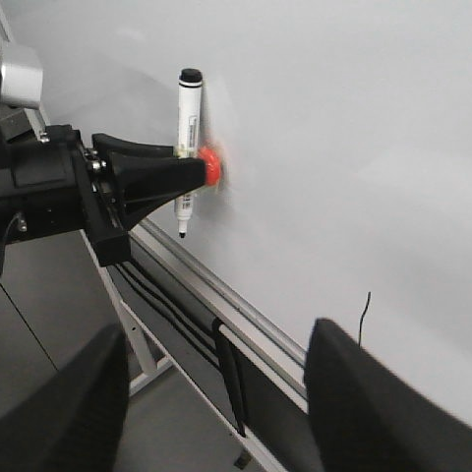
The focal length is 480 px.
Expressed in the hand's own frame, the displacement to the marker is two centimetres to the left, five centimetres up and twenty-three centimetres forward.
